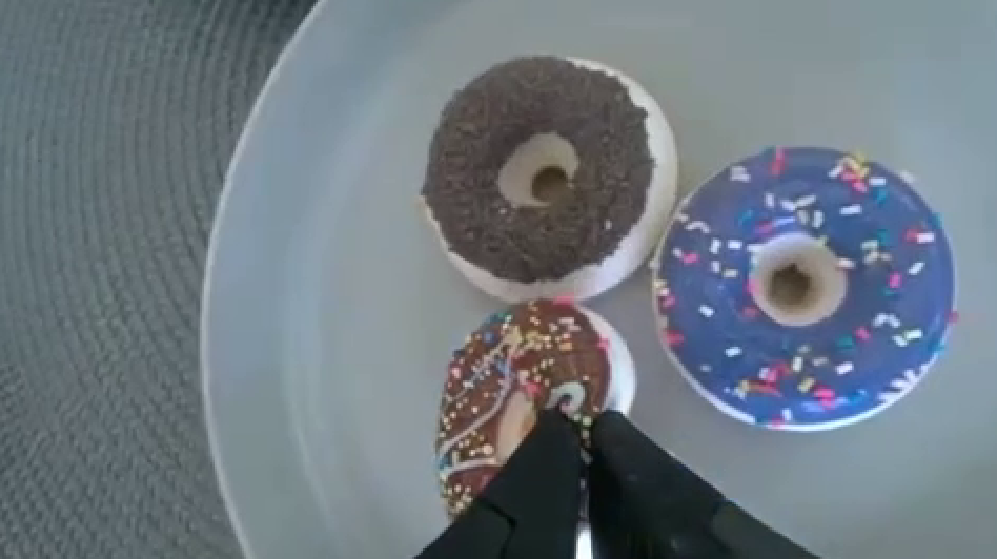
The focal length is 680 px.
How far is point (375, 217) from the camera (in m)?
0.161
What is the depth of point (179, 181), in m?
0.193
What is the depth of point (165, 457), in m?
0.182
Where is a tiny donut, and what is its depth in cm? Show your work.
Position in the image: (550, 190)
Opposite edges: (425, 179), (676, 179)
Span in pixels = 676 − 425 = 251 px
Actual span ≈ 4.9 cm
Depth = focal length × actual span / span in pixels = 680 × 4.9 / 251 = 13.3 cm
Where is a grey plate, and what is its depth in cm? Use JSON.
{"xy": [993, 72], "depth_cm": 12.5}
